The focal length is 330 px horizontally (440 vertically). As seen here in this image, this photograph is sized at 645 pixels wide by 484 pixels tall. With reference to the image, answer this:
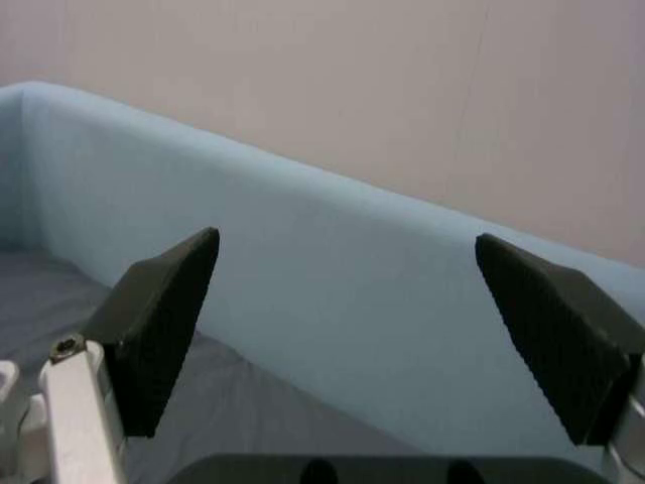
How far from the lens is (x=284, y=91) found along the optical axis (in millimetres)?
818

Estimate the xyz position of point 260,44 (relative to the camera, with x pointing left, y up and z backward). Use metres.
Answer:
(0.144, 0.376, -0.813)

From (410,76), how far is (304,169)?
0.286 metres

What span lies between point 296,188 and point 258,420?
0.364 metres

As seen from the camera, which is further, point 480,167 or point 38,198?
point 38,198

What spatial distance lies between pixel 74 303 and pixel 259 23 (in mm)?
673

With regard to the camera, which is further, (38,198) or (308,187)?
(38,198)

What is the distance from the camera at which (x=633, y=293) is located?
563 mm

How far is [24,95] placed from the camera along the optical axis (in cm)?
92.3

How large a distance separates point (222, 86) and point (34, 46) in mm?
673

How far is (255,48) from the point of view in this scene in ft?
2.688

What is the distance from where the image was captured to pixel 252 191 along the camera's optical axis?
0.752 metres

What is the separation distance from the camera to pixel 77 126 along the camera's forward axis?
0.874m

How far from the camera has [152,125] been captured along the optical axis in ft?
2.720

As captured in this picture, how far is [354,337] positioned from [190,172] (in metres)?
0.487

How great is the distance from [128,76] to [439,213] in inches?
35.69

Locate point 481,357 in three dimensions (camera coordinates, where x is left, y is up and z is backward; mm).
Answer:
(-329, -169, -656)

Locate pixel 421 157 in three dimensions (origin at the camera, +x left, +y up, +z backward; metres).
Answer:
(-0.241, 0.153, -0.759)

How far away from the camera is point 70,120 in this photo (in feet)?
2.879

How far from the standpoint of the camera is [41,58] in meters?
1.024

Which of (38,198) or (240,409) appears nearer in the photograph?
(240,409)
